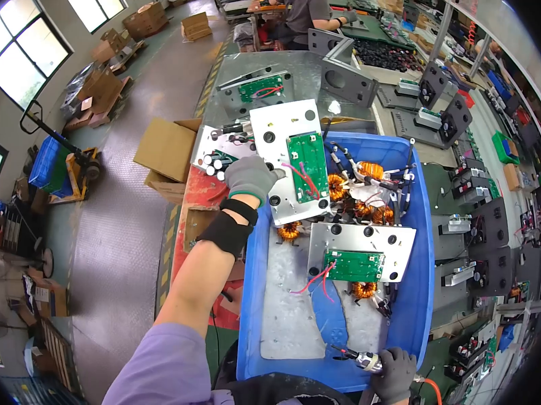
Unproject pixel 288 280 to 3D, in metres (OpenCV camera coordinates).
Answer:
(0.052, 0.220, 0.554)

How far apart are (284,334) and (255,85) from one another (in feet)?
2.624

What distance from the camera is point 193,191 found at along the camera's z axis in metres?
0.685

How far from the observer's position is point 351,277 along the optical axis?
470 mm

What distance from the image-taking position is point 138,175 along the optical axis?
67.70 inches

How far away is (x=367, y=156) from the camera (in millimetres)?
536

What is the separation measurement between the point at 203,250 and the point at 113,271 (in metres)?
1.824

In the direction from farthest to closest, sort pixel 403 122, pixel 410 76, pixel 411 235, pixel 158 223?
1. pixel 158 223
2. pixel 410 76
3. pixel 403 122
4. pixel 411 235

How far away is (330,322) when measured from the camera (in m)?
0.505

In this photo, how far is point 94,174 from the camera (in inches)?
68.37

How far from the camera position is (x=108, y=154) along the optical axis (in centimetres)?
185.1

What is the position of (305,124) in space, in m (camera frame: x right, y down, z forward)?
(0.077, -0.169, 0.425)

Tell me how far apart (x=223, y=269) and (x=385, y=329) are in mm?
519

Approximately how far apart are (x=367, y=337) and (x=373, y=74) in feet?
3.720

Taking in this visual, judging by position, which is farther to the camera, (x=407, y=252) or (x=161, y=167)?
(x=161, y=167)

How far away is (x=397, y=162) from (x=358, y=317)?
0.465 metres

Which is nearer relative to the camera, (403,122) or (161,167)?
(403,122)

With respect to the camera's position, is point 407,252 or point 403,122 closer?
point 407,252

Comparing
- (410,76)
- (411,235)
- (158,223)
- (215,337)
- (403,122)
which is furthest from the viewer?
(158,223)

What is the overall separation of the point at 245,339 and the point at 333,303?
0.288 m

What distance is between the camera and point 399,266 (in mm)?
439

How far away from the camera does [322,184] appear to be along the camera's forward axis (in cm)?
47.7

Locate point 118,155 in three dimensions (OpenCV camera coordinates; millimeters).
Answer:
(-1700, -522, 1835)
